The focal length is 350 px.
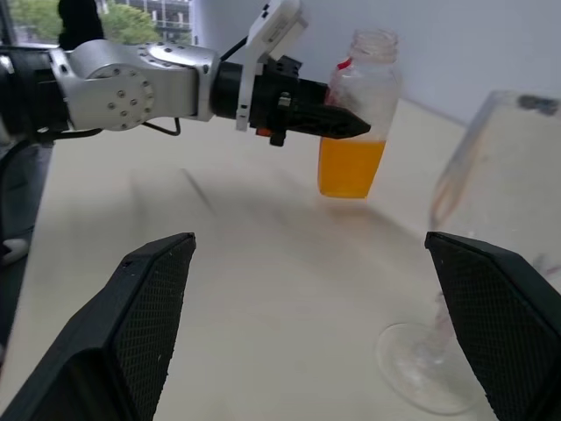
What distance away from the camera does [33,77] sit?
9.91 inches

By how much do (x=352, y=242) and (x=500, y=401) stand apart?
0.266 metres

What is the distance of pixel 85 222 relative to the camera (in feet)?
1.041

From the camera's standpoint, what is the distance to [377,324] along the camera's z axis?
0.253 metres

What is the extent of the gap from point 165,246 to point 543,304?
80mm

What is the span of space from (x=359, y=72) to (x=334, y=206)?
0.144 metres

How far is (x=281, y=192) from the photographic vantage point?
40.1cm

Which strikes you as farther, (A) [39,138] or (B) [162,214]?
(B) [162,214]

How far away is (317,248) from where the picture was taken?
32.1cm

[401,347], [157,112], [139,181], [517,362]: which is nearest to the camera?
[517,362]

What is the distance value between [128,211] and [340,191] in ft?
0.726

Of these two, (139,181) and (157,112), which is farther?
(139,181)

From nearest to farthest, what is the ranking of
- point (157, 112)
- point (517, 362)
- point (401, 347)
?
point (517, 362) → point (401, 347) → point (157, 112)

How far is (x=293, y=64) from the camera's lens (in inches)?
12.62

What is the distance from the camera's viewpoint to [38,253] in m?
0.279

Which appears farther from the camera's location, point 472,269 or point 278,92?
point 278,92

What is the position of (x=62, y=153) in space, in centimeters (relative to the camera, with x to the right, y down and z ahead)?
(-26.8, -7.2, 42.8)

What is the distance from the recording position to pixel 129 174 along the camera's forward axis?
1.316 feet

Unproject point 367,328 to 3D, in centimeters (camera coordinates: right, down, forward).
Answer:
(6.6, 8.5, 24.8)

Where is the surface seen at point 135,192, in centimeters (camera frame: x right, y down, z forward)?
(-15.1, -2.0, 36.9)

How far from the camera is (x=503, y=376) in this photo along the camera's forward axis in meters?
0.070

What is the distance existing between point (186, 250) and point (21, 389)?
0.050m

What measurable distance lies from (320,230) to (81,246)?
217 millimetres
